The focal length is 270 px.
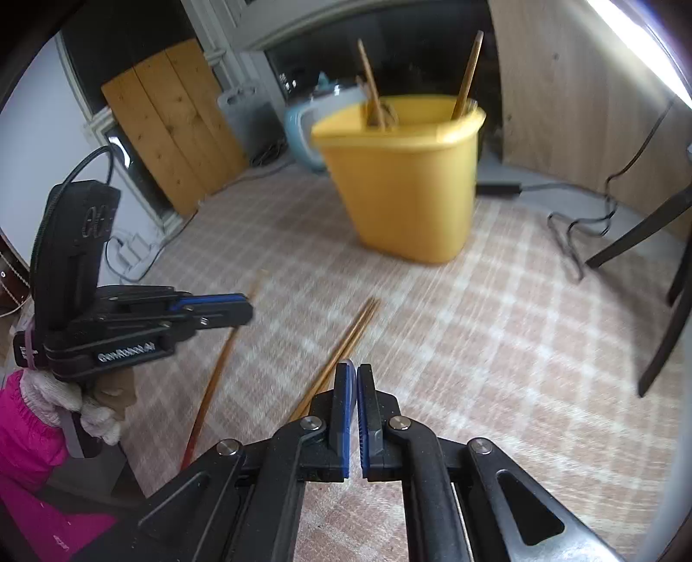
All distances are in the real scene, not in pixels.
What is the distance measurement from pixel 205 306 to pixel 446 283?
20.5 centimetres

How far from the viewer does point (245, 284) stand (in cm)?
32.3

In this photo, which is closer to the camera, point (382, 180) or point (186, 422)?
point (382, 180)

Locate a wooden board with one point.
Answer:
(169, 125)

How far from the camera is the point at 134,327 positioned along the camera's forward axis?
0.341 ft

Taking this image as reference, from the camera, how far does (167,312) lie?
13.4 cm

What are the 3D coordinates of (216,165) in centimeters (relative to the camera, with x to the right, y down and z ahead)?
(-33.9, -34.8, 56.3)

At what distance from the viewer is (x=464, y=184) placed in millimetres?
187

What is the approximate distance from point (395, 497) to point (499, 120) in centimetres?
60.6

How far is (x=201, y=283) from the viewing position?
35.8 cm

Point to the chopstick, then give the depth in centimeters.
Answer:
(216,376), 24.9 centimeters

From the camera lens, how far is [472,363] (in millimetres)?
189

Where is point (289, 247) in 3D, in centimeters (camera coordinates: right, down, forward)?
(-7.8, -7.0, 34.1)

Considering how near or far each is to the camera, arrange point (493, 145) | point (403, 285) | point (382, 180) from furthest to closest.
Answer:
point (493, 145)
point (403, 285)
point (382, 180)

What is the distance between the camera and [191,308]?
0.478 feet

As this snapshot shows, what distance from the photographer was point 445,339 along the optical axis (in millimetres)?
208

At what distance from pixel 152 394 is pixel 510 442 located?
38.4 cm

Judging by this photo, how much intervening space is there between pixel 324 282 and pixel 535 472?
0.871 ft

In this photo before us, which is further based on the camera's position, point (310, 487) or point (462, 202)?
point (462, 202)
